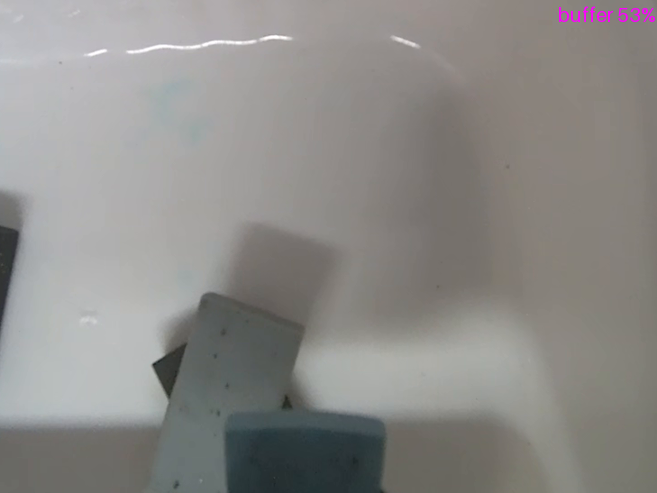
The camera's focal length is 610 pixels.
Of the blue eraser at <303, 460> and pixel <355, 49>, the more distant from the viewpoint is pixel <355, 49>.
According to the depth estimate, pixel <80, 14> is 0.140 metres from the camera.
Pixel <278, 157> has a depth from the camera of 0.156 metres.
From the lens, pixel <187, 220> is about 0.159 metres away.
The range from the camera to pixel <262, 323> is 0.140 metres.
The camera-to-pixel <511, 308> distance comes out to 0.153 metres.
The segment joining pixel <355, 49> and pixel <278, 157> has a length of 0.032 metres.
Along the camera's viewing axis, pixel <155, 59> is 0.156 metres out.
